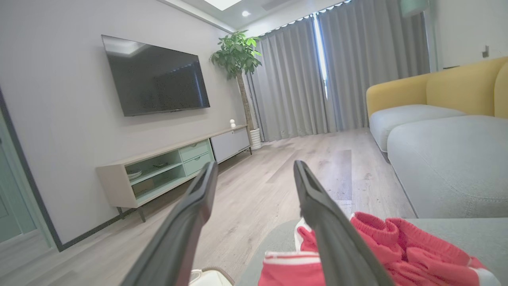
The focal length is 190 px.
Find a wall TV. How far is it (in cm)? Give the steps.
Pixel: (154, 75)
Edge pixels: (152, 45), (160, 112)
Size in the image = √((160 - 152)² + (112 - 45)²) = 67 px
Physical size ≈ 73.8 cm
Distance from the camera = focal length · physical size / size in the image = 190 · 73.8 / 67 = 209.3 cm
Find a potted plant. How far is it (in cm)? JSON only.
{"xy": [236, 52], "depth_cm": 297.0}
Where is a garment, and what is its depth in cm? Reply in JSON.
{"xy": [397, 254], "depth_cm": 21.4}
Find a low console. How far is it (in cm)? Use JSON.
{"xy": [166, 167], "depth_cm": 188.3}
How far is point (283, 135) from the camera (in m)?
4.022
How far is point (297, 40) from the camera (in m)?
3.477
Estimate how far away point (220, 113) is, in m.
3.132
